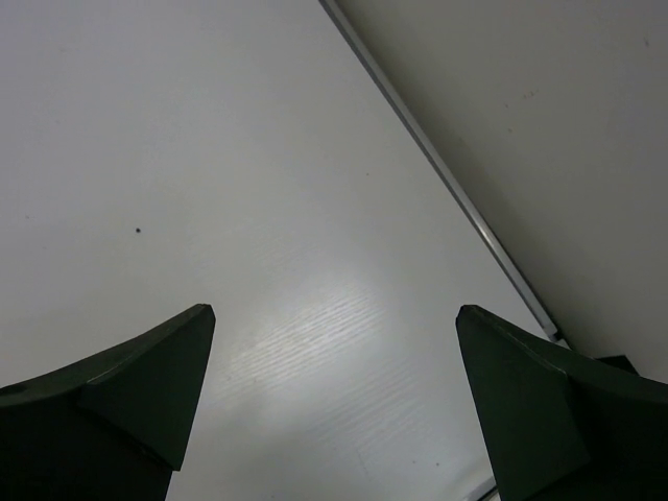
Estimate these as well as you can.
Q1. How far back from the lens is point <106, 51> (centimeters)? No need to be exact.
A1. 41

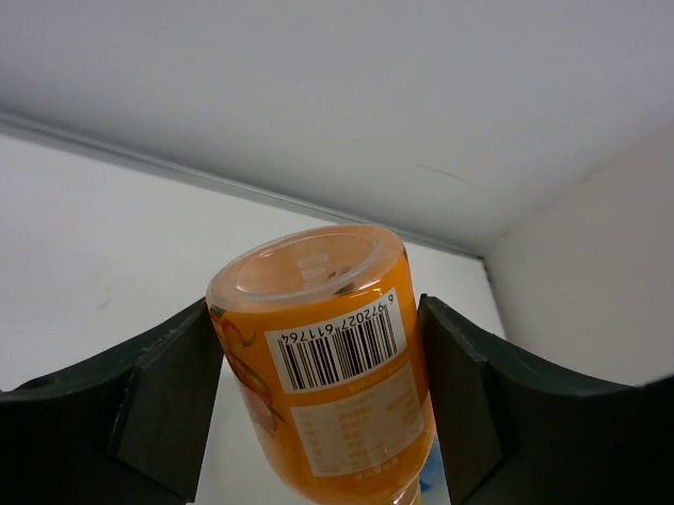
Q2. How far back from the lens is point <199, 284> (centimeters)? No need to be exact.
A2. 57

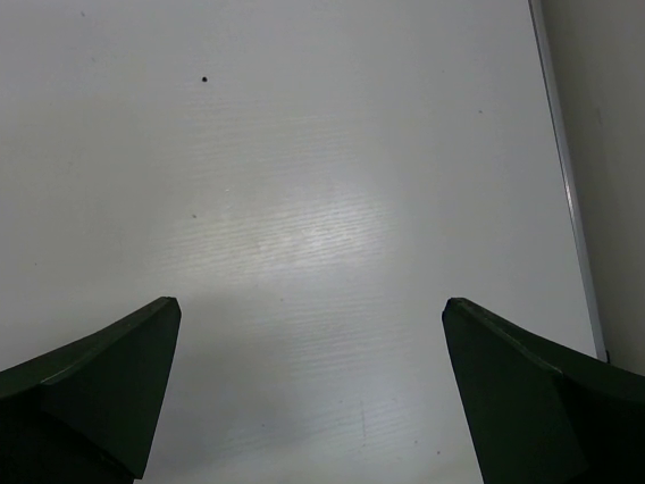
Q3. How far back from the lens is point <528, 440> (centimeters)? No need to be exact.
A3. 9

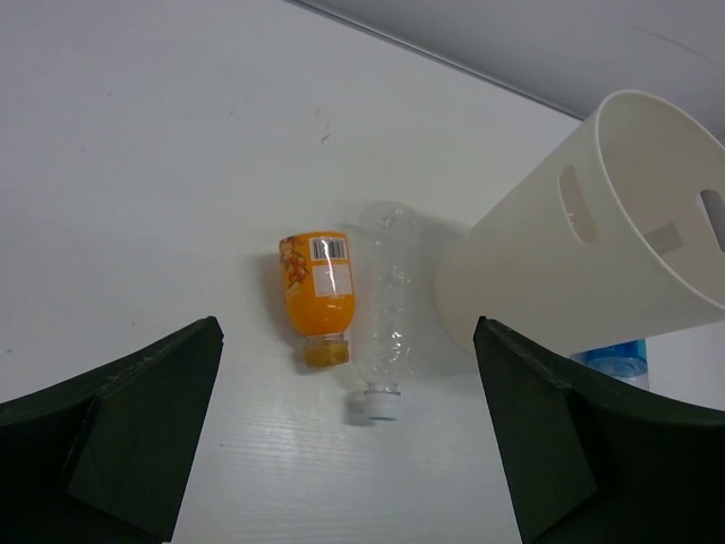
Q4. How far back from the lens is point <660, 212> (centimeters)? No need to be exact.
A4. 42

